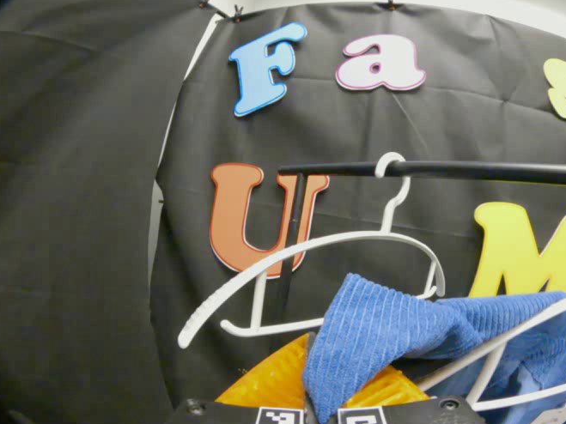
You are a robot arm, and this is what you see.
Looking at this photo, what's the depth of the black rail seen at (504, 172)? Answer: About 6.1 inches
Verify: the surface at (377, 151) has smaller depth from the camera than the blue ribbed garment seen at (461, 325). Answer: Nope
How far does the camera sit from the surface at (325, 300)? Answer: About 21.9 inches
If you measured straight from the black rail seen at (504, 172) to the blue ribbed garment seen at (461, 325) with a ruler, what would you get? Answer: About 5.5 inches
Which one is deeper in the image, the surface at (235, 322) or the surface at (502, 171)? Answer: The surface at (235, 322)
Say how far the surface at (502, 171) is from the surface at (235, 322). Answer: About 25.4 inches
The surface at (477, 355) — depth? Answer: About 3.7 inches
How far does the camera sit from the surface at (479, 134)? Answer: About 18.2 inches
